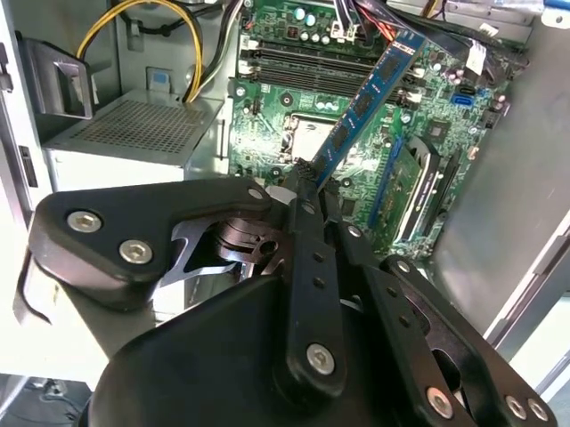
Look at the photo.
> From the camera, how far is the ram at (368, 99)?
14.8 centimeters
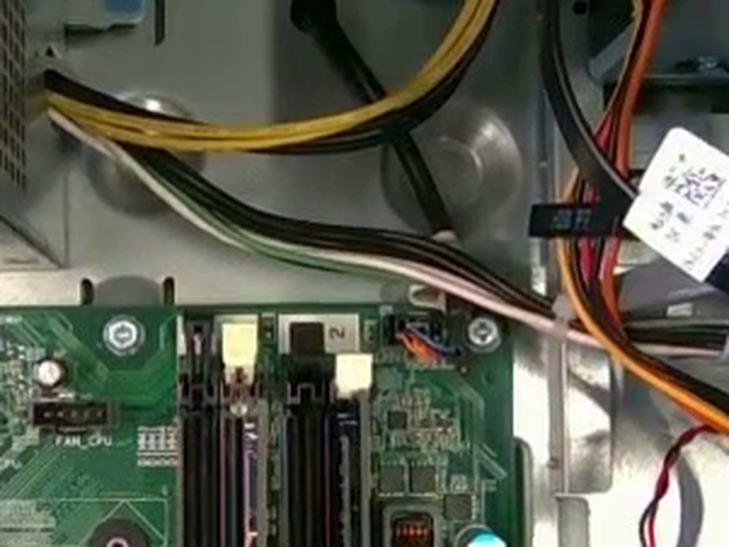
> From the camera, how far is the spot at pixel (386, 332)?
19.5 centimeters
